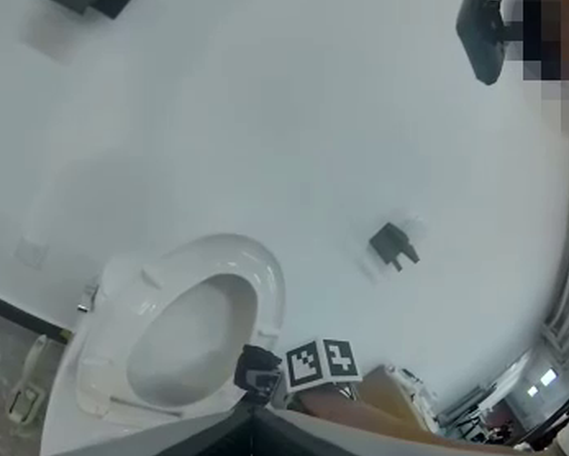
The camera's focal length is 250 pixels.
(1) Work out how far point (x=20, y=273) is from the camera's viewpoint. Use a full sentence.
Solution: Relative to the camera, point (x=20, y=273) sits at a depth of 0.516 metres.
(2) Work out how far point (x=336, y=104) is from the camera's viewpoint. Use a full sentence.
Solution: Relative to the camera, point (x=336, y=104) sits at a depth of 0.676 metres.
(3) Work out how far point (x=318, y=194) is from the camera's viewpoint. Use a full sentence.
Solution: Relative to the camera, point (x=318, y=194) sits at a depth of 0.767 metres.
